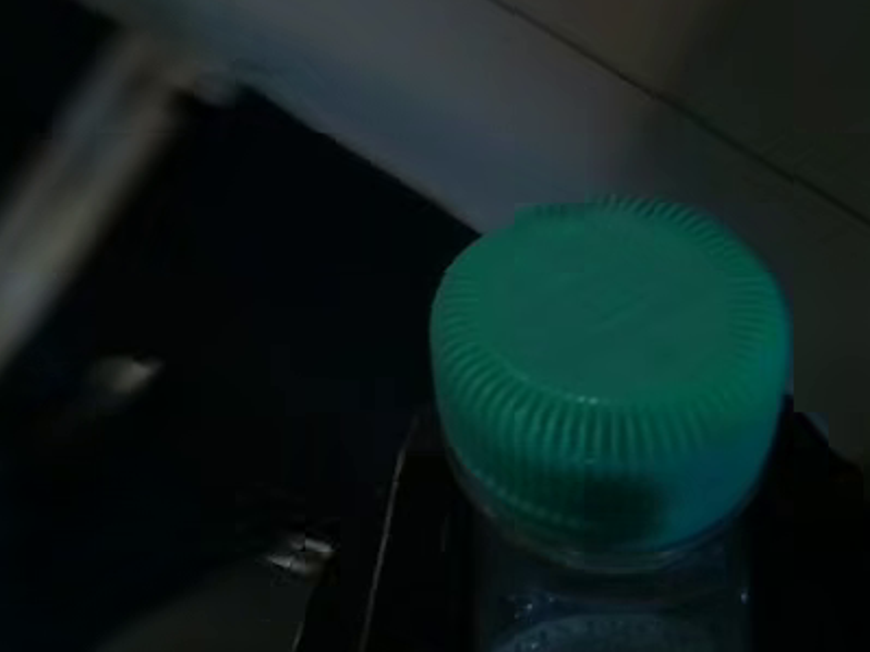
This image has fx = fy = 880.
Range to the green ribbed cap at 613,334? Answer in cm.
It's roughly 6.6 centimetres from the lens.

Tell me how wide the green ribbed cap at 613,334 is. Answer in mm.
roughly 27 millimetres

